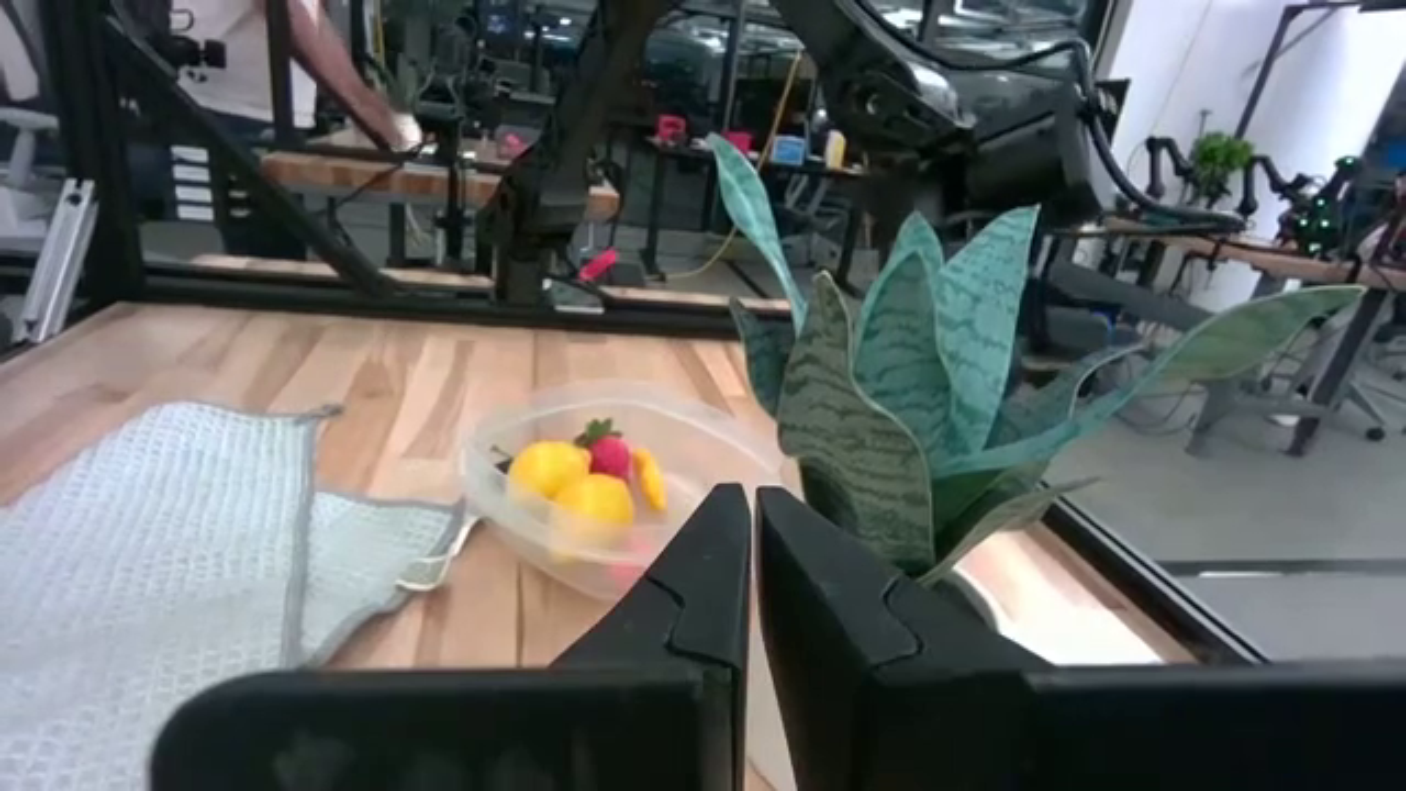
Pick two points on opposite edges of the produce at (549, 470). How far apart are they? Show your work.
Actual size ~ 4.4 cm
Edge pixels: (508, 470), (587, 470)
Apparent size = 587 - 508 = 79 px
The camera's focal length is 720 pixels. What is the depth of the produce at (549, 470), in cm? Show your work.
Distance = focal length * actual size / apparent size = 720 * 4.4 / 79 = 40.1 cm
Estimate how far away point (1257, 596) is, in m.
2.137
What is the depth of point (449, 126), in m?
1.507
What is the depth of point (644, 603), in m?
0.069
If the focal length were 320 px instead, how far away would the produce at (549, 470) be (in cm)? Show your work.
Distance = focal length * actual size / apparent size = 320 * 4.4 / 79 = 17.8 cm
